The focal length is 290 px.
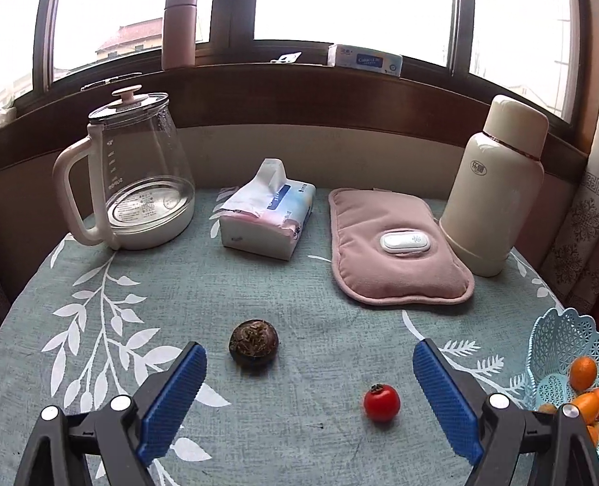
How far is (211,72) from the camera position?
1.370 feet

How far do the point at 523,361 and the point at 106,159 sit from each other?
0.536 metres

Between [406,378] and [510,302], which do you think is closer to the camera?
[406,378]

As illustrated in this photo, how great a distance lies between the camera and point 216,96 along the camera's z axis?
44.4 centimetres

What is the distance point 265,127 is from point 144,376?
0.437 meters

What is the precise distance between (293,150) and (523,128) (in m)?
0.389

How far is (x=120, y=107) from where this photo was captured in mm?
259

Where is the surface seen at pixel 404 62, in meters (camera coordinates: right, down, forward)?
(0.231, -0.418, 0.523)

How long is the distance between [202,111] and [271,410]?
48.0 centimetres

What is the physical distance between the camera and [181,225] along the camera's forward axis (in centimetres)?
37.2

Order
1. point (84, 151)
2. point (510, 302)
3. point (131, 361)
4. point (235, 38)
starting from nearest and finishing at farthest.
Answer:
point (131, 361), point (84, 151), point (510, 302), point (235, 38)

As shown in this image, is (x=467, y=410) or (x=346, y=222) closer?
(x=467, y=410)

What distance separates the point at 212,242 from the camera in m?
0.360

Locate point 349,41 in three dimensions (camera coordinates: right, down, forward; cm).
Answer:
(10.8, -46.8, 52.9)

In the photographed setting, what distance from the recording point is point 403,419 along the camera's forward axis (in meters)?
0.185

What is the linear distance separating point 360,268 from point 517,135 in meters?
0.263

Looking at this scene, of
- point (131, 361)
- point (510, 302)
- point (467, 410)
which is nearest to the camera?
point (467, 410)

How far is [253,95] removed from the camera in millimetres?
451

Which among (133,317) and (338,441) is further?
(133,317)

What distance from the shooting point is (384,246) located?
323 millimetres

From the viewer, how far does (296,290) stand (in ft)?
0.966

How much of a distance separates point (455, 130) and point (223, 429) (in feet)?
2.074

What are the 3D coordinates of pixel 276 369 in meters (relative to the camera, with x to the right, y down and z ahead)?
(-0.020, 0.106, 0.223)
